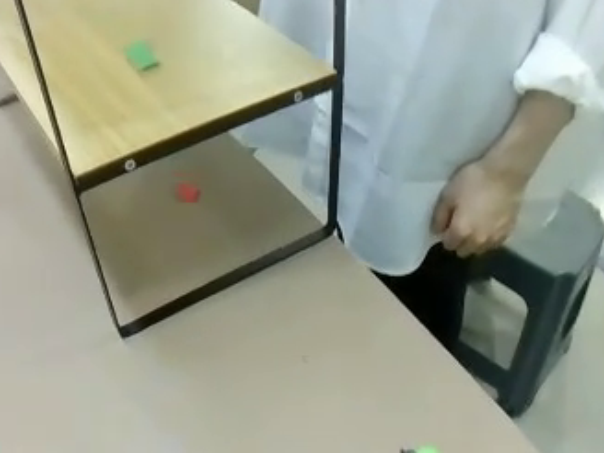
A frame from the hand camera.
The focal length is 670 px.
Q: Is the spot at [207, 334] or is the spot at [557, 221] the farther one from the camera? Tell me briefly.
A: The spot at [557, 221], I'd say.
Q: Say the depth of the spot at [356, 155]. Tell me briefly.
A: Roughly 30.1 inches.
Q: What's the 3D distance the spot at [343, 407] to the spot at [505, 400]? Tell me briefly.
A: Just about 36.8 inches.
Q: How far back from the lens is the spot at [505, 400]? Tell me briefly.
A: Its depth is about 50.5 inches.
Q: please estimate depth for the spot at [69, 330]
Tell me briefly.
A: I'd estimate 19.7 inches.
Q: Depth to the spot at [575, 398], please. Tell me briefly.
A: It's about 52.1 inches away.
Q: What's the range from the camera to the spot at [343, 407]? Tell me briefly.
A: It's about 18.1 inches away.
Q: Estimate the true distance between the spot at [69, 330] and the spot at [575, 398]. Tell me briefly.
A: Approximately 46.1 inches.
